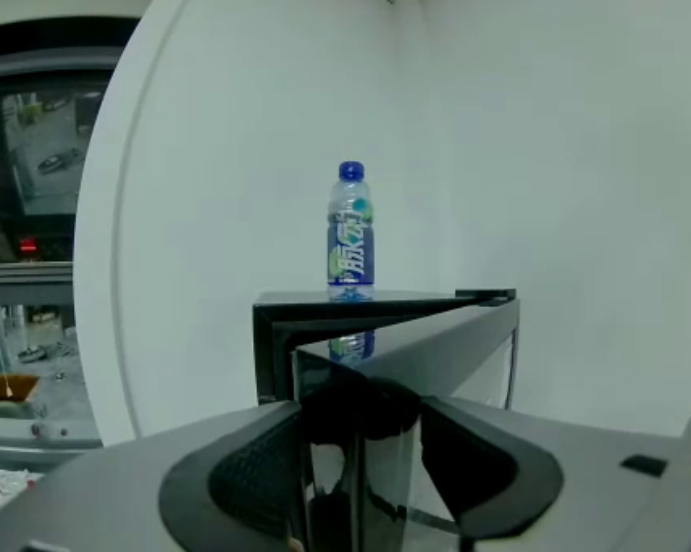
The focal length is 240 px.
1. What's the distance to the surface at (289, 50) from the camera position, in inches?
Approximately 24.8 inches.
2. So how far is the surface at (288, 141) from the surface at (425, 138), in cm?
Approximately 53.7 centimetres.
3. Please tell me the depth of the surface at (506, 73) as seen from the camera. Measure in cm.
Approximately 59.2 centimetres.
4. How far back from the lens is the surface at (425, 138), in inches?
Approximately 33.2 inches.
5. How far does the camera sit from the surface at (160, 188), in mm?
Approximately 480 millimetres.
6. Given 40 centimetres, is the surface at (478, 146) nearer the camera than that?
No.
